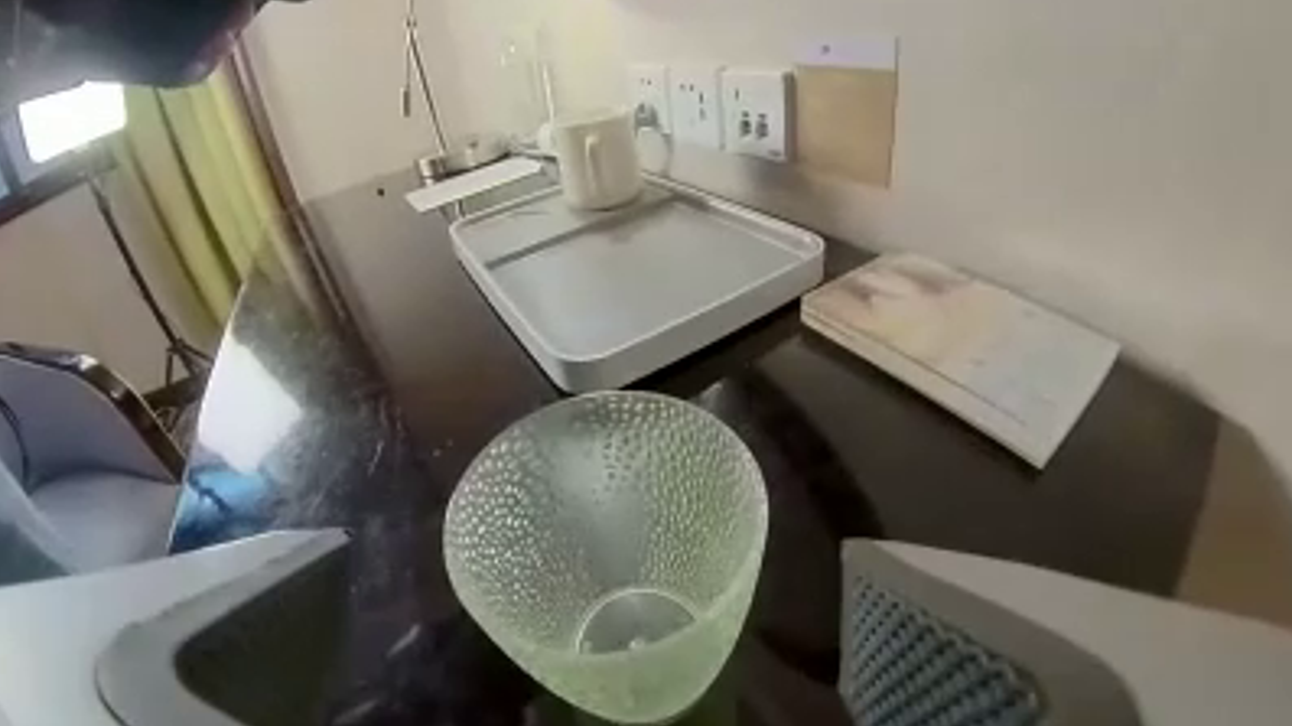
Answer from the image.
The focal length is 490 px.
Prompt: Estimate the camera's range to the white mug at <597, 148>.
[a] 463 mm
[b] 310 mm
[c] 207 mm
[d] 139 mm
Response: [a]

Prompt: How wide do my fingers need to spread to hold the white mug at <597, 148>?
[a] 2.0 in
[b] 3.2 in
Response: [b]

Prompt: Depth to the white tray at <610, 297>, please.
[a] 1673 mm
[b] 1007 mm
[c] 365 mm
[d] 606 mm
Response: [c]

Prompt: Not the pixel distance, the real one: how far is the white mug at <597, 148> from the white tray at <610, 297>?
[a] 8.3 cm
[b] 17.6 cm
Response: [b]

